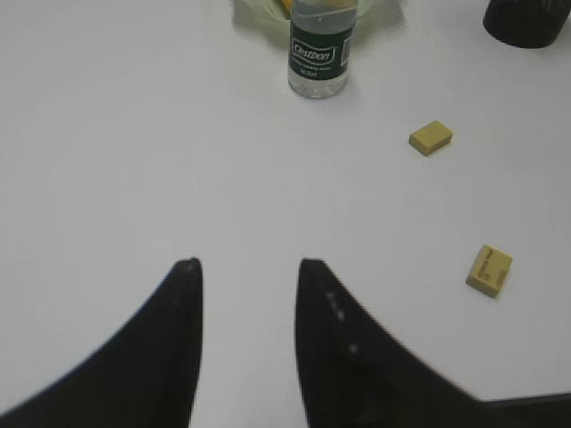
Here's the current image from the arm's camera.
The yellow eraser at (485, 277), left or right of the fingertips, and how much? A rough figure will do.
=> 170 mm right
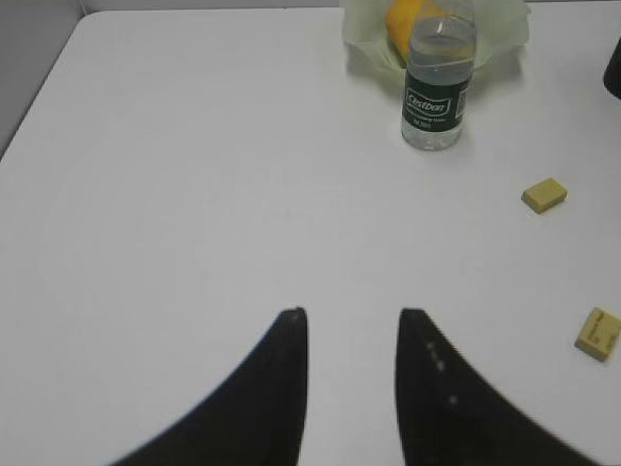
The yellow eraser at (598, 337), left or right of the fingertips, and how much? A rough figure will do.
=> 175 mm right
